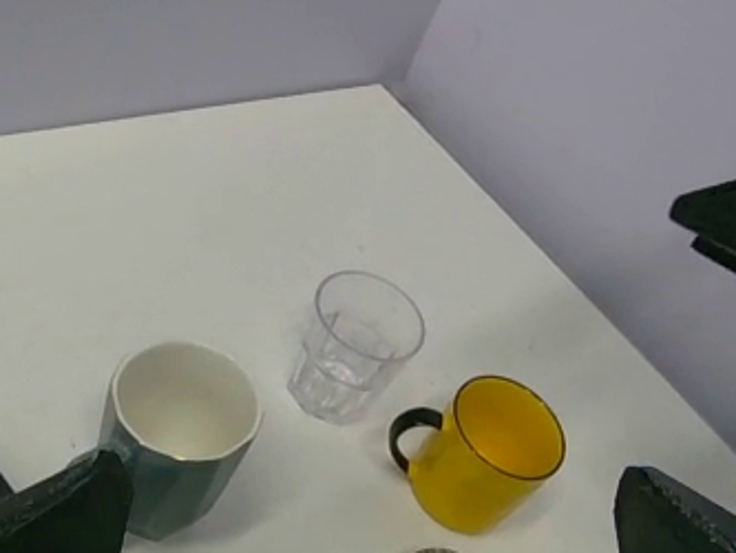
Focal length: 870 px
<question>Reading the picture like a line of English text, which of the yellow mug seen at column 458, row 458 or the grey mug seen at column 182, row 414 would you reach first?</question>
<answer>the grey mug</answer>
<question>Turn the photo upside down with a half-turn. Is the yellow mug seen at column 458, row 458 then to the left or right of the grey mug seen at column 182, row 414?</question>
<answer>left</answer>
